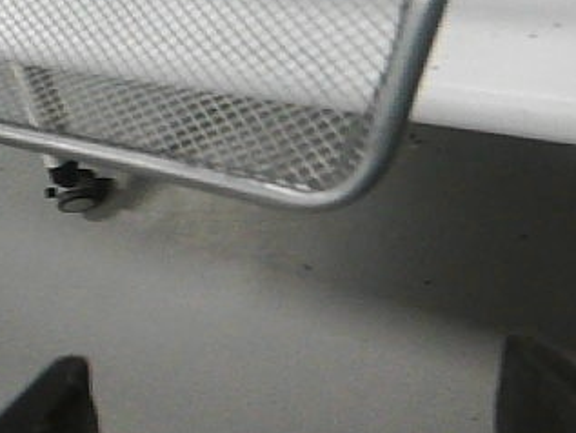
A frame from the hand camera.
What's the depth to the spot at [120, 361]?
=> 129.8 centimeters
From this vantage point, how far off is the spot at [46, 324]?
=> 139.9 centimeters
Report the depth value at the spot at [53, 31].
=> 38.6 centimeters
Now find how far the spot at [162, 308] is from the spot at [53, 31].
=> 92.3 centimeters
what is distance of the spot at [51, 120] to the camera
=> 25.6 centimeters
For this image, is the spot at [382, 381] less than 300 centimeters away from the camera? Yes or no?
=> Yes
